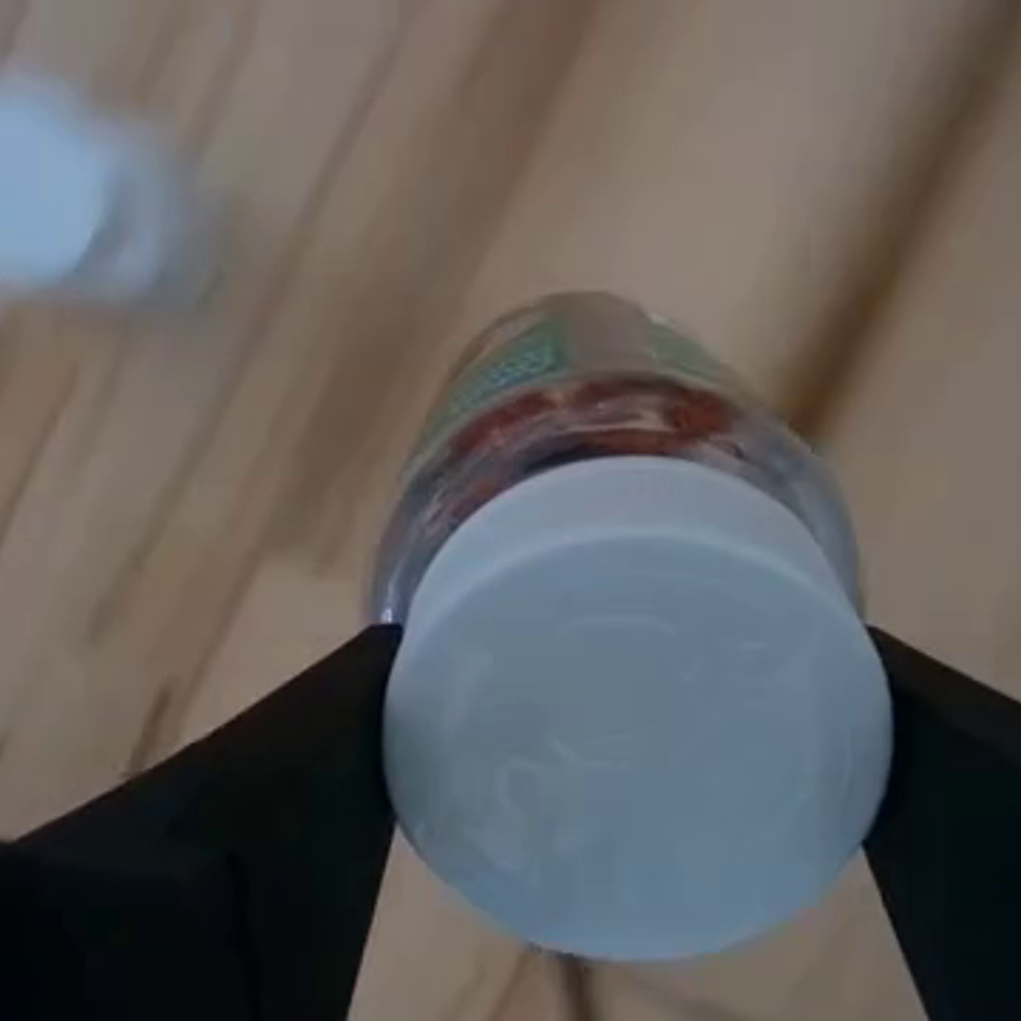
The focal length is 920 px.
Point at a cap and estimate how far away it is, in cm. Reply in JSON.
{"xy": [636, 733], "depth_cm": 8.7}
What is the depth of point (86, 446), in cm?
27.6
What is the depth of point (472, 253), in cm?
28.1
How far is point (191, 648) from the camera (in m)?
0.289
